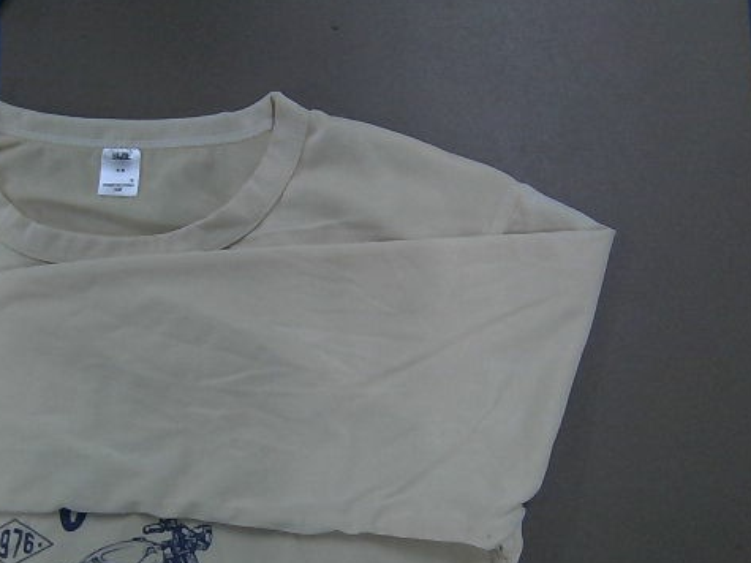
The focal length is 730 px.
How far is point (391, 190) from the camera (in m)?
0.367
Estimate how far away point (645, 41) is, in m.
0.370
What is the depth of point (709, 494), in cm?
33.8
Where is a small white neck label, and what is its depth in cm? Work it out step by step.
Position in the image: (120, 163)
Endpoints: (119, 147), (119, 195)
Size in pixels = 195 - 147 = 48 px
True size ~ 2.5 cm
Depth = focal length * true size / size in pixels = 730 * 2.5 / 48 = 38.0 cm
